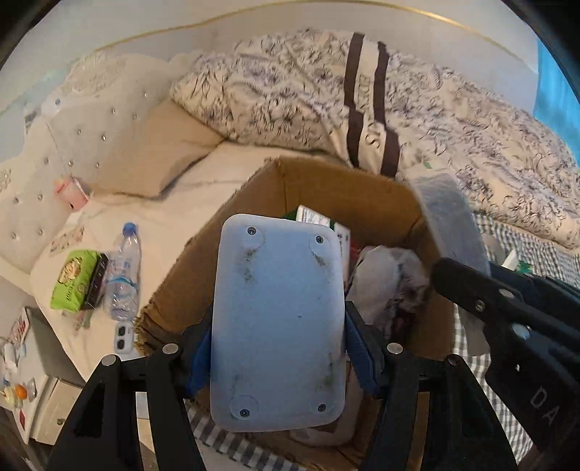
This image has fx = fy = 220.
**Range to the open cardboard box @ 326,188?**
10.6in

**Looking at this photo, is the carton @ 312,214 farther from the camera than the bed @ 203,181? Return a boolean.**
false

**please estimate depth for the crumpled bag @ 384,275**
7.3in

